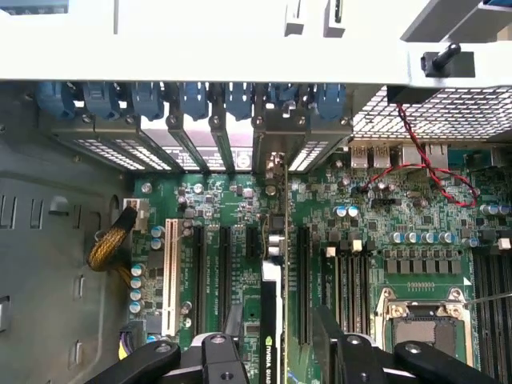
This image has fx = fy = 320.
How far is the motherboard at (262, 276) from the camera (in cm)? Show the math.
True span ≈ 28.5 cm
Edges: (132, 288), (487, 258)
Apparent span = √((487 − 132)² + (288 − 258)²) = 356 px
Distance from the camera = focal length × true span ÷ apparent span = 320 × 28.5 ÷ 356 = 25.6 cm
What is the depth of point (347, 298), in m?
0.25
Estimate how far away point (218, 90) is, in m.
0.14
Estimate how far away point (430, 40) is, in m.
0.28
